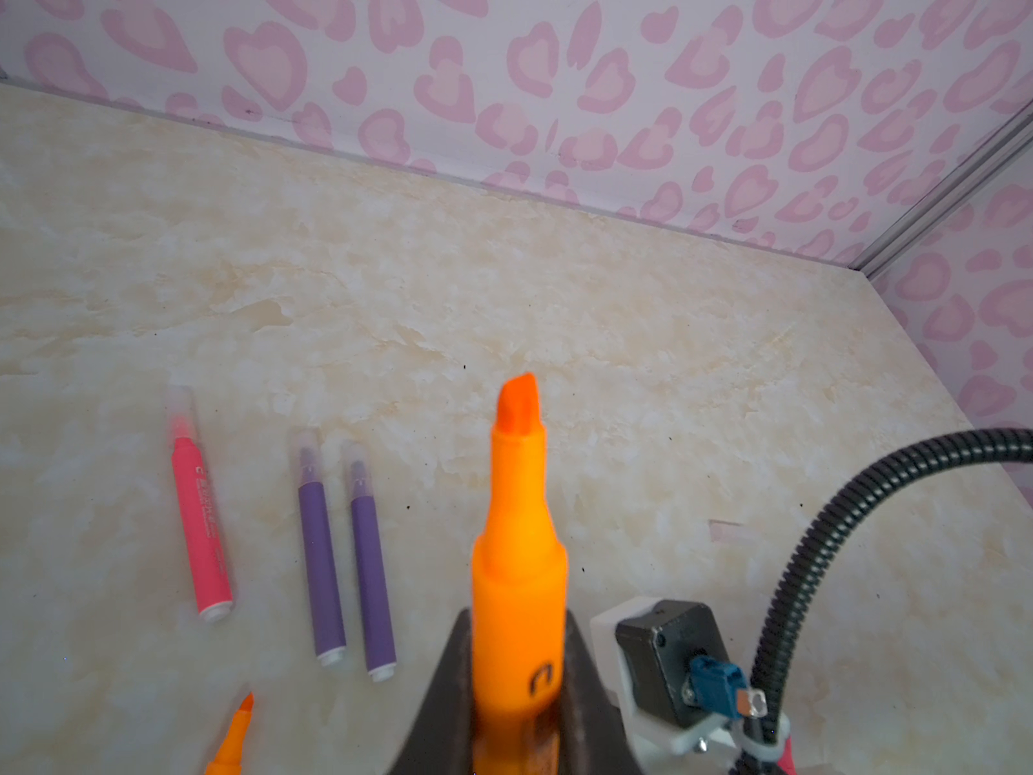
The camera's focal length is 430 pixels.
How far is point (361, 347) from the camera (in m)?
0.358
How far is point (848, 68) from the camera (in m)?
0.504
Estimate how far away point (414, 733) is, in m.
0.060
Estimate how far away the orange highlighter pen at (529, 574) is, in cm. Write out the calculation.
True size ≈ 1.4 cm
Opposite edges: (472, 574), (567, 574)
Size in pixels = 567 - 472 = 95 px
Depth = focal length × true size / size in pixels = 430 × 1.4 / 95 = 6.3 cm
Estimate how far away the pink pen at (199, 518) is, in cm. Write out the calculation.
True size ≈ 15.0 cm
Opposite edges: (175, 386), (218, 619)
Size in pixels = √((218 - 175)² + (619 - 386)²) = 237 px
Depth = focal length × true size / size in pixels = 430 × 15.0 / 237 = 27.2 cm
